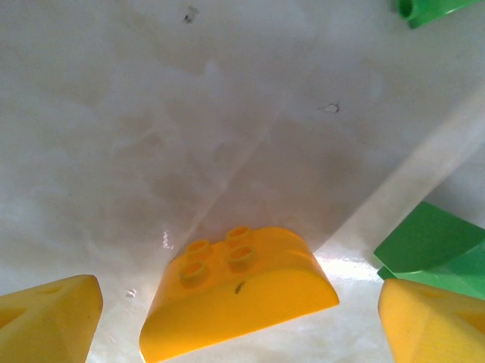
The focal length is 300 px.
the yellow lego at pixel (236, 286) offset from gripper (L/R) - 0.1 centimeters left
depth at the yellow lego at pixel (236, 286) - 8.9 centimeters
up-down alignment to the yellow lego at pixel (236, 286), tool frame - 0.5 centimeters up
